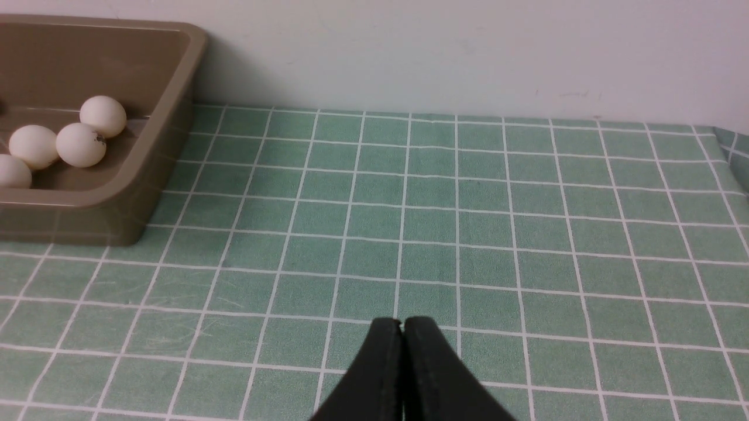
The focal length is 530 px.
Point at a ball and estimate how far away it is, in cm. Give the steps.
Location: (102, 114)
Edge pixels: (95, 129), (114, 99)
Size in pixels = sqrt((114 - 95)**2 + (129 - 99)**2) = 36 px
True size ~ 3.5 cm
Depth = focal length * true size / size in pixels = 530 * 3.5 / 36 = 51.5 cm
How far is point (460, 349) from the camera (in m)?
0.387
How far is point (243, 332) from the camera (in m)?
0.395
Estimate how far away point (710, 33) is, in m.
0.474
